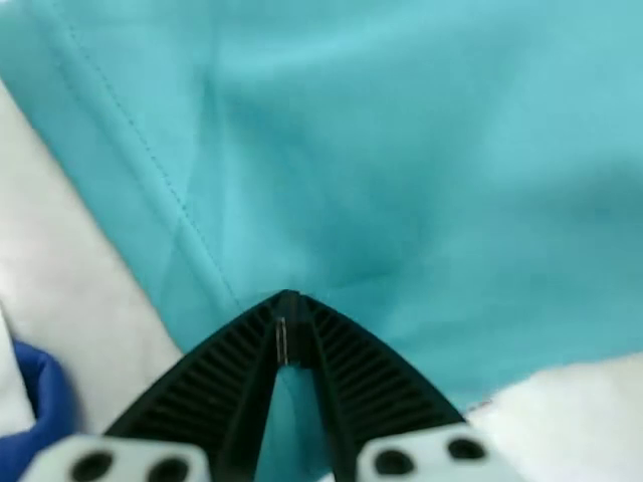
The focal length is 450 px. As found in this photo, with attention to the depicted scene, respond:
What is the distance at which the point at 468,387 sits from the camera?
12.0 cm

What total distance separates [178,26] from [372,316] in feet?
0.30

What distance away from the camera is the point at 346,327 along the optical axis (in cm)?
10.8

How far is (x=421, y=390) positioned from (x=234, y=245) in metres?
0.06

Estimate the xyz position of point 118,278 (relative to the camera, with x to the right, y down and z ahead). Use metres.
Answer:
(-0.056, 0.010, 0.127)

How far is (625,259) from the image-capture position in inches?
4.59

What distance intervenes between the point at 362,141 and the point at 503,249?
0.05 m

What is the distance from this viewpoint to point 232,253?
0.403 ft

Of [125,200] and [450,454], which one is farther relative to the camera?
[125,200]

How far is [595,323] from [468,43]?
0.08 metres

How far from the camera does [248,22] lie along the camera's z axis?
0.12 metres

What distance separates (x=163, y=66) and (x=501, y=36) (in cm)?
8.8

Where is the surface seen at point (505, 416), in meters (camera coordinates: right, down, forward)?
(0.049, 0.047, 0.122)

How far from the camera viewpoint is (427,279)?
4.76 inches

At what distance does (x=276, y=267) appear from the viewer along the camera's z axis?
0.404ft

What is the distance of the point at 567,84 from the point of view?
0.377 feet

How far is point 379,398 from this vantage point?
8.8 centimetres

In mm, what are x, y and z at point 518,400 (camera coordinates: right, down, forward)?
(53, 42, 121)

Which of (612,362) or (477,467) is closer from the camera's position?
(477,467)

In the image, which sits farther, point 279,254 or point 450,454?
point 279,254

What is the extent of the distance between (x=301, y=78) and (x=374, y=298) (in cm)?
6.1
